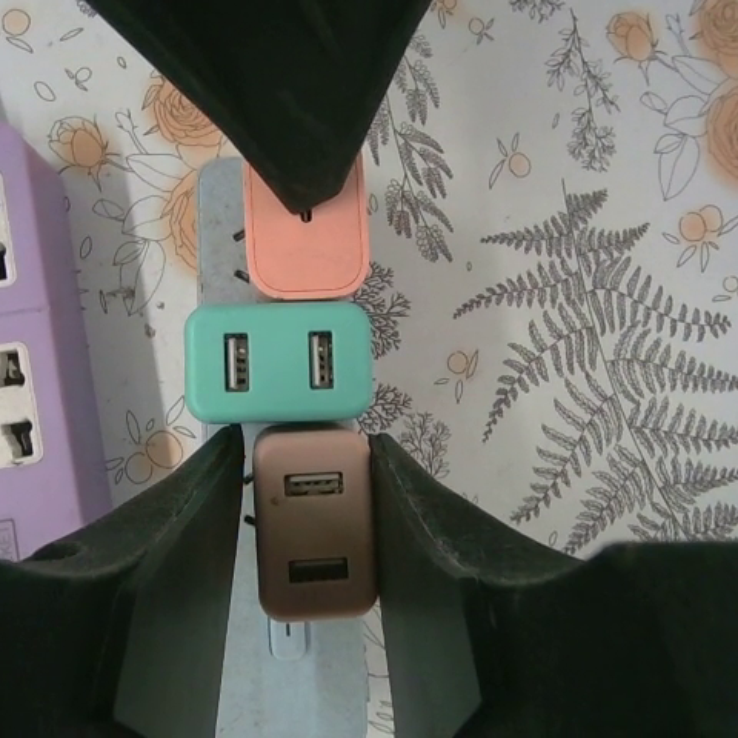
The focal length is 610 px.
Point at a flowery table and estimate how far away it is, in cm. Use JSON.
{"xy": [615, 386], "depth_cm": 21.0}
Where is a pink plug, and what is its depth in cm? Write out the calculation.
Position in the image: (308, 254)
Edges: (244, 236), (367, 225)
Size in pixels = sqrt((367 - 244)**2 + (236 - 225)**2) = 123 px
True size ~ 2.7 cm
Depth = focal length * true size / size in pixels = 610 * 2.7 / 123 = 13.4 cm
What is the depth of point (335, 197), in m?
0.14
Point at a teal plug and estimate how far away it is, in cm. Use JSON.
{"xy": [279, 362], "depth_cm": 12.8}
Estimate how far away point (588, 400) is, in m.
0.21
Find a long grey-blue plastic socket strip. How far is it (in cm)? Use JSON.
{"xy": [219, 231], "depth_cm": 17.7}
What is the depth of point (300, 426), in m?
0.14
